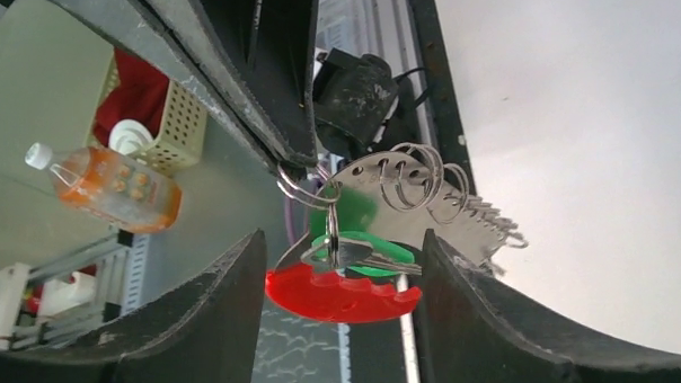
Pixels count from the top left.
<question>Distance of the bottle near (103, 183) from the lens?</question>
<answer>Maybe 61.7 cm.</answer>
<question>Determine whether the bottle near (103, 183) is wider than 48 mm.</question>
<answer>Yes</answer>
